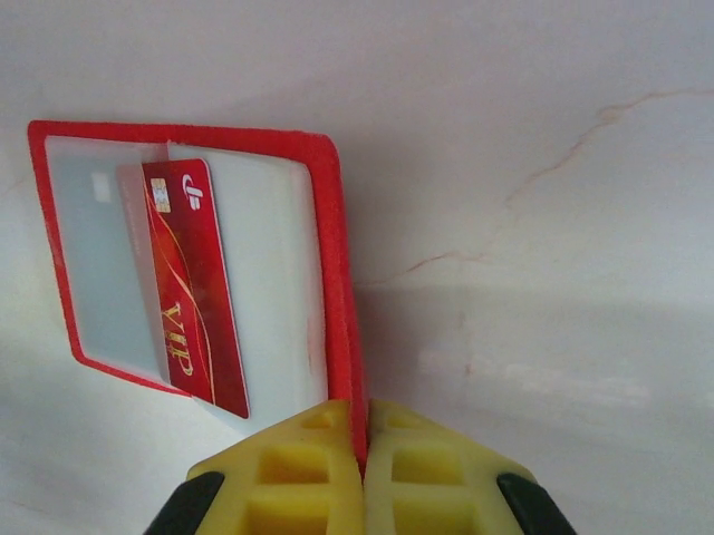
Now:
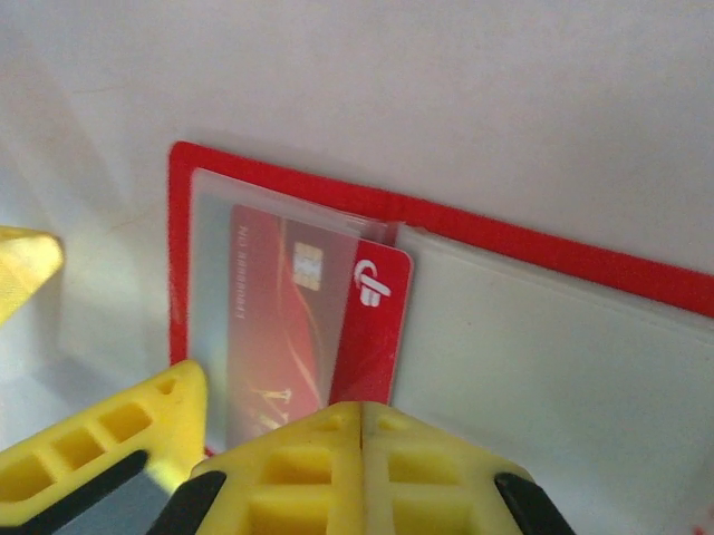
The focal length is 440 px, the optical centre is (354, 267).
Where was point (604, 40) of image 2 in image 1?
out of view
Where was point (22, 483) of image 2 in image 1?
out of view
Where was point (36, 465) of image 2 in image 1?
out of view
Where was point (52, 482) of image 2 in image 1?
out of view
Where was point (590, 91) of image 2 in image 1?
[279, 18]
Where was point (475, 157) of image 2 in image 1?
[230, 75]
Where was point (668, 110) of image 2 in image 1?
[319, 23]
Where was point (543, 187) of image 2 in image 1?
[270, 87]
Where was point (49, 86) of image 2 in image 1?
out of view
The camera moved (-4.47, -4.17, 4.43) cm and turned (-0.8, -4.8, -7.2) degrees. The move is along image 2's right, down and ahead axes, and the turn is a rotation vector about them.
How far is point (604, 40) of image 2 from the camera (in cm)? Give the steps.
In image 1: out of view, so can't triangulate
Depth by eye ≈ 7.7 cm
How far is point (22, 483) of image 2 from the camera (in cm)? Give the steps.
In image 1: out of view, so can't triangulate
Depth by eye ≈ 9.8 cm
